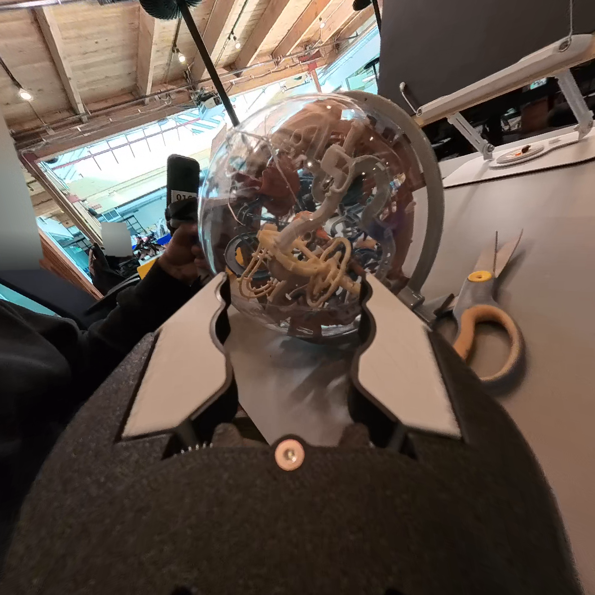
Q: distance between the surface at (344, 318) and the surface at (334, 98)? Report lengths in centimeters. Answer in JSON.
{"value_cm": 14.1}
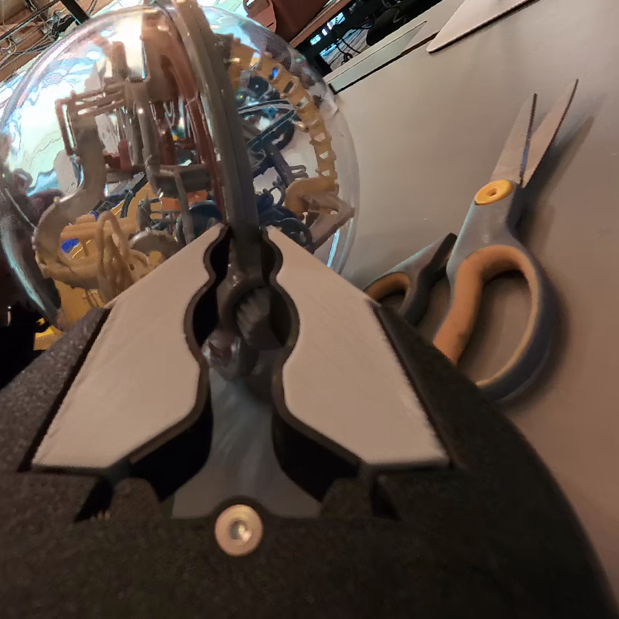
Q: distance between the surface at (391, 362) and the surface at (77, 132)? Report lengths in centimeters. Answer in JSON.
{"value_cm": 14.1}
